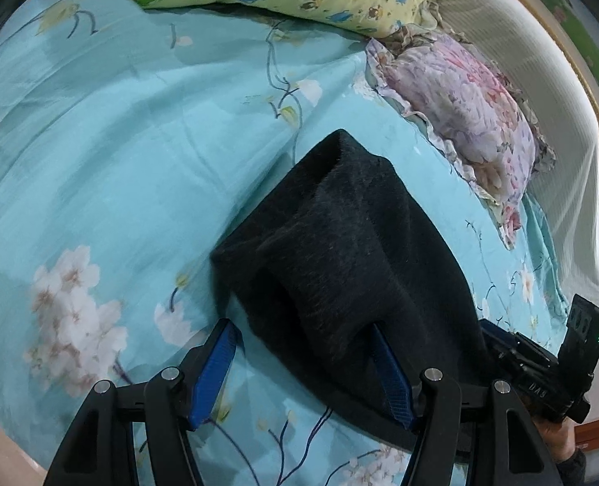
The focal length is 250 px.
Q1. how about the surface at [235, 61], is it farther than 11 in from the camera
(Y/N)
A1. N

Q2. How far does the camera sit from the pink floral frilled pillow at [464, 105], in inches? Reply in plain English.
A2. 11.7 in from the camera.

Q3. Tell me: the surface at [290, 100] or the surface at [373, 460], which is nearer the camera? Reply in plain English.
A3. That would be the surface at [373, 460].

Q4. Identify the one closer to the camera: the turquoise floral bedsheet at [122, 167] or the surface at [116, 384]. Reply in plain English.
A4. The surface at [116, 384], I think.

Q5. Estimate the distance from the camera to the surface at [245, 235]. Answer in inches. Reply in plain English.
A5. Maybe 4.5 in.

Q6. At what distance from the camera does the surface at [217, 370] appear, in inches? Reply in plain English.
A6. 3.3 in.

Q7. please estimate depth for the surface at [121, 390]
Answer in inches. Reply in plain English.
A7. It's 2.4 in away.

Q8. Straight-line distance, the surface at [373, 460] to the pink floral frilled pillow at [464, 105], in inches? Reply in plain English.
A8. Best guess: 18.1 in.

